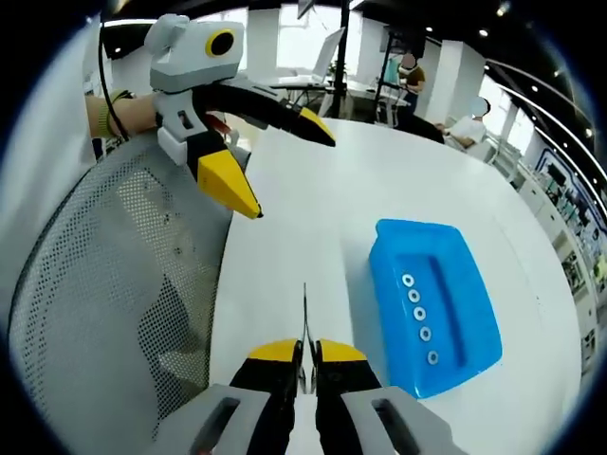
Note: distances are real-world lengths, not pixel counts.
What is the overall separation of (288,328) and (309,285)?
0.049 m

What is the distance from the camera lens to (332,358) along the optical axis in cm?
7.8

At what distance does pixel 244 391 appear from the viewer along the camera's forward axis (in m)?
0.050

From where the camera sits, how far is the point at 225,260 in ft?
0.678

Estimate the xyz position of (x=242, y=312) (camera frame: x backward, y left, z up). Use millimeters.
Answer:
(-172, 60, -67)

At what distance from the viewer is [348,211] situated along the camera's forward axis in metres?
0.274

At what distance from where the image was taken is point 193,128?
94 mm

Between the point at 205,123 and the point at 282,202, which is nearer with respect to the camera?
the point at 205,123

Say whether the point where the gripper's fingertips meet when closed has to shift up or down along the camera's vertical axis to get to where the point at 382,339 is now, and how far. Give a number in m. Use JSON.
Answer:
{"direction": "down", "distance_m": 0.033}

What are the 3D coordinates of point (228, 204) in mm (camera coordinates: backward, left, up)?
(-107, 45, 21)

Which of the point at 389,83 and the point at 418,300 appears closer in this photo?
the point at 418,300

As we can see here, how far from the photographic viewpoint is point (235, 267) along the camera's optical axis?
0.202 m

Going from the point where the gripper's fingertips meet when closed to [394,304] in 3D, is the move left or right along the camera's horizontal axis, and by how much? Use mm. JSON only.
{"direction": "right", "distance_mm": 70}

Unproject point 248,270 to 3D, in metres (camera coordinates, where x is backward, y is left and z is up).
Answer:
(-0.202, 0.061, -0.031)

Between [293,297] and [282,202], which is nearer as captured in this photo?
[293,297]

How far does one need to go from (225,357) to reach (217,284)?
0.258 ft

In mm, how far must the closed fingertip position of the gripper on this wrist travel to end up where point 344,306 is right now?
69

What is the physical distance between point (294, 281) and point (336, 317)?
5.5cm

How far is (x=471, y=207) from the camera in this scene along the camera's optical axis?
0.338 metres

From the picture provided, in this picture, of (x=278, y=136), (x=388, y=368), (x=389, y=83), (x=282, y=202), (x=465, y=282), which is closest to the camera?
(x=388, y=368)

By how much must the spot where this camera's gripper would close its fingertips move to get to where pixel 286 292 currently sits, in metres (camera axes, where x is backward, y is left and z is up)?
(-0.065, 0.024, 0.011)

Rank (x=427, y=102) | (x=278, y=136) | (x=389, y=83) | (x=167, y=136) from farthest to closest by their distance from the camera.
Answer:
1. (x=427, y=102)
2. (x=389, y=83)
3. (x=278, y=136)
4. (x=167, y=136)

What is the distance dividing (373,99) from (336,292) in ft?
6.637

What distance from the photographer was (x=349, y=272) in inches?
8.32

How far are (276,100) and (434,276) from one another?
26.4 centimetres

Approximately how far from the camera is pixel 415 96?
1581mm

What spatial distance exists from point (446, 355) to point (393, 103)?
219.5 cm
